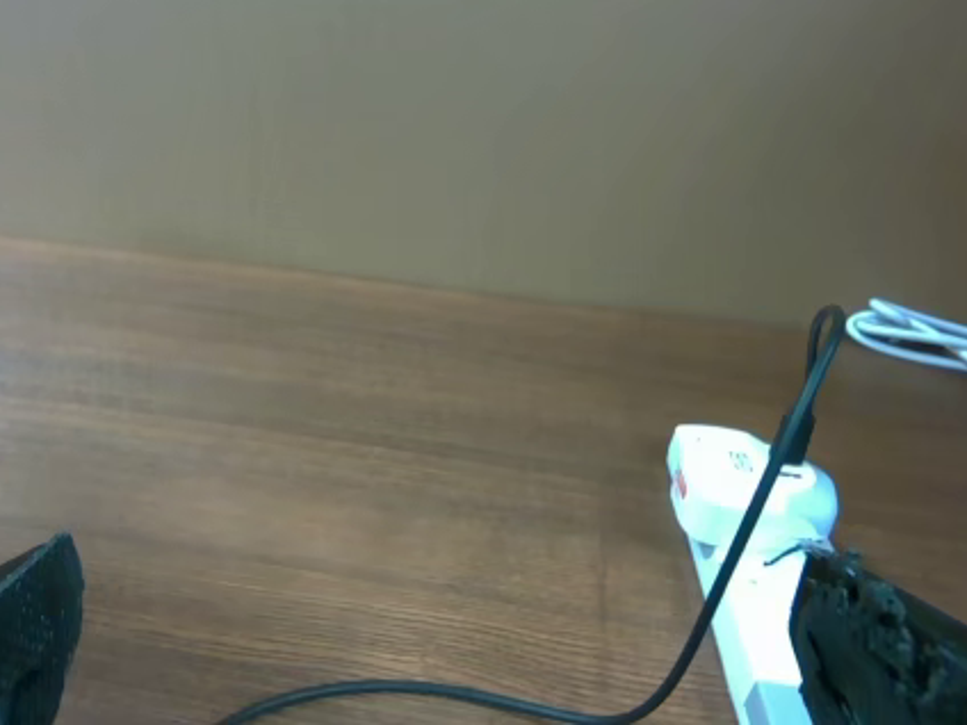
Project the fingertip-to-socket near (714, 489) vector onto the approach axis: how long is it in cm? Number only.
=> 20.3
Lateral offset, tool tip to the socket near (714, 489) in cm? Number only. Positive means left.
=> -12.5
